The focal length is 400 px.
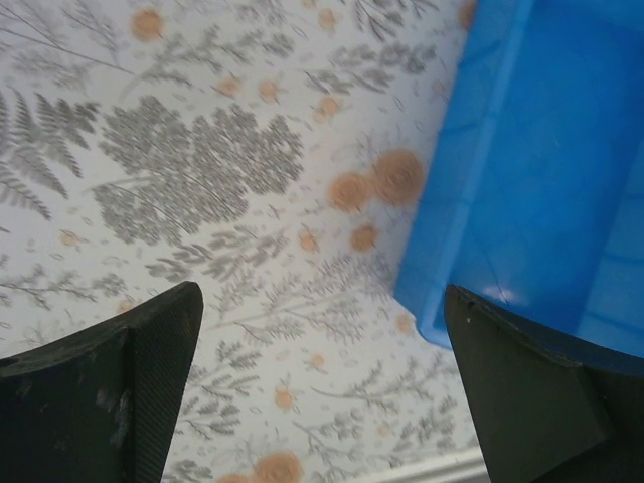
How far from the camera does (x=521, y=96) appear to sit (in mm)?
320

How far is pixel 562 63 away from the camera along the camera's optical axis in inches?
12.69

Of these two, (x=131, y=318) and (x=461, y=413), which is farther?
(x=461, y=413)

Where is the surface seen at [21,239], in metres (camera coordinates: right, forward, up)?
(-0.213, 0.281, 0.002)

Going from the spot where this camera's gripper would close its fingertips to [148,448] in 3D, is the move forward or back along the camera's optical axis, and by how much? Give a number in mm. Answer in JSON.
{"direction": "back", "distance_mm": 48}

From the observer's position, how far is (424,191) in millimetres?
316

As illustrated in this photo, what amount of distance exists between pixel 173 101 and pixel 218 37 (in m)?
0.057

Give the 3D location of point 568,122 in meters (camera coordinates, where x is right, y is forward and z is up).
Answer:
(0.211, 0.329, 0.101)

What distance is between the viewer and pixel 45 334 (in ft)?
0.955

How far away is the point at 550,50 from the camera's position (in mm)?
320

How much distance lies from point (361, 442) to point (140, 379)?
29.6cm

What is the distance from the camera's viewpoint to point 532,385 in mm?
91

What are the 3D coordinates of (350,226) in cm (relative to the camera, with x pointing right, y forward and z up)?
(2.6, 31.7, 1.2)

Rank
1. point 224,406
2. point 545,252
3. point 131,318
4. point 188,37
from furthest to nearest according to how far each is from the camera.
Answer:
1. point 545,252
2. point 224,406
3. point 188,37
4. point 131,318

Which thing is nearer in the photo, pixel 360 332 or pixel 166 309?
pixel 166 309

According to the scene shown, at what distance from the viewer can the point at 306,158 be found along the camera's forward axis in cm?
30.5

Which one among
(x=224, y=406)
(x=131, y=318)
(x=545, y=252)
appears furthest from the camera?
(x=545, y=252)

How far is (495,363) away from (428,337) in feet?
0.471

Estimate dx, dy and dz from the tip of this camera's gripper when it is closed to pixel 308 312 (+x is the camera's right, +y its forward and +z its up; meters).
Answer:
(-0.009, 0.171, -0.038)

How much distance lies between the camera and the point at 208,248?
0.990 ft

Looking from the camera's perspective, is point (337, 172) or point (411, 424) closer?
point (337, 172)

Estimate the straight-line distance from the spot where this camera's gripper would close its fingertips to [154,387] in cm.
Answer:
6.6

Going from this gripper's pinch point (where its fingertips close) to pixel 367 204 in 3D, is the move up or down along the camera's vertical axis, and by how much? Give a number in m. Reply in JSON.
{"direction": "up", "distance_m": 0.049}

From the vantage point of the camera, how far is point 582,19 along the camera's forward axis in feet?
1.051

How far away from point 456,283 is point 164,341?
0.897 feet

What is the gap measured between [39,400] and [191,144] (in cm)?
25.5

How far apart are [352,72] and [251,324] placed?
212mm
